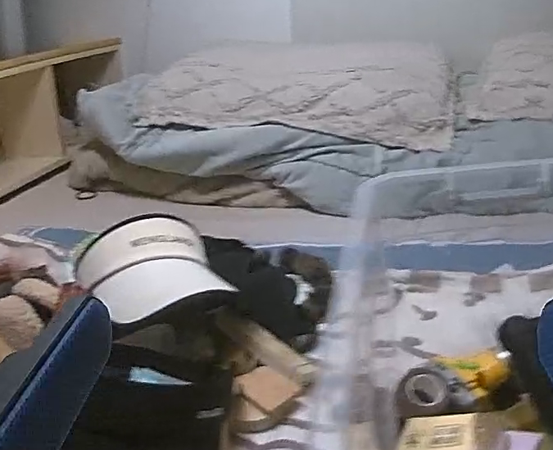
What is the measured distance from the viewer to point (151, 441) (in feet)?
1.07

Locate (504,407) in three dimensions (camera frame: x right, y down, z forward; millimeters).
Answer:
(182, 158, 372)

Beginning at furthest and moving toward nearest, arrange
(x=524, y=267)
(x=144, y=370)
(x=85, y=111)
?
(x=85, y=111), (x=524, y=267), (x=144, y=370)

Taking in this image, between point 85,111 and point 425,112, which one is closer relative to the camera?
point 425,112

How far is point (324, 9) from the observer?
4.095ft

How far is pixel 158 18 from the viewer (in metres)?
1.39

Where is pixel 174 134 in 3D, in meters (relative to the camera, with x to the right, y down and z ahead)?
(-0.207, -0.178, 1.001)

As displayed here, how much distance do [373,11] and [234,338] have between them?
1.00 metres

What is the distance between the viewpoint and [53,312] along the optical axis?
1.657 ft

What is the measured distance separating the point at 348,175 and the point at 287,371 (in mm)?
488

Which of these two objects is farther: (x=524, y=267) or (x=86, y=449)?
(x=524, y=267)

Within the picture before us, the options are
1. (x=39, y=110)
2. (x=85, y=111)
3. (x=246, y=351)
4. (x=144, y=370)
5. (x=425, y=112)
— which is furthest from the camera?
(x=39, y=110)

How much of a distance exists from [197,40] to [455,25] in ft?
2.38

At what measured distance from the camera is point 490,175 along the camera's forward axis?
443 mm

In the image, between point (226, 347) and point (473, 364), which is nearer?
point (473, 364)

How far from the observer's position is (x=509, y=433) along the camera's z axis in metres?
0.32

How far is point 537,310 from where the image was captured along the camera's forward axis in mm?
526

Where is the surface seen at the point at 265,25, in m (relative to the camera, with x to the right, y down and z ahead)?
(-0.038, -0.542, 1.314)

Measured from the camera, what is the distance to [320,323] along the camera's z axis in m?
0.58

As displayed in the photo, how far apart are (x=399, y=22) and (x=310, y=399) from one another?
1046 millimetres

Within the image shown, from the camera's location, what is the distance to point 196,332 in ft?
1.70

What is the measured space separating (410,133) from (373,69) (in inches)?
6.30

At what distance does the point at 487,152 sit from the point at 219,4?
88.2cm
